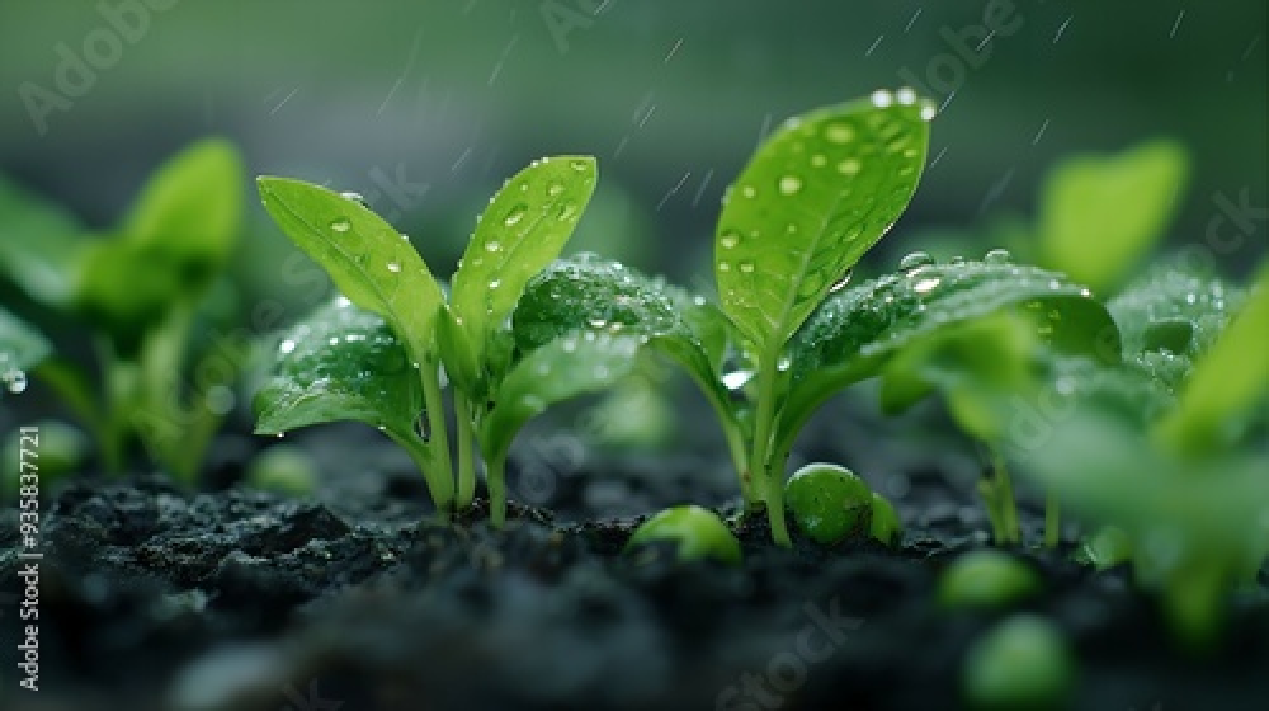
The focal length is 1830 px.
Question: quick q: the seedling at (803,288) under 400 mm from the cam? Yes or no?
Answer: yes

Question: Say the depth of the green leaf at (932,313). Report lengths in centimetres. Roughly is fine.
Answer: 18

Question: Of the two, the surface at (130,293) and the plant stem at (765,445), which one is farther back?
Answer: surface at (130,293)

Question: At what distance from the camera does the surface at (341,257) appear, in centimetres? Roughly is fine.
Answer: 20

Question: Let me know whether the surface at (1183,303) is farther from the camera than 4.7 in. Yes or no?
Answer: yes

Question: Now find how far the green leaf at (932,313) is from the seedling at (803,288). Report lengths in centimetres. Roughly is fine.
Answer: 2

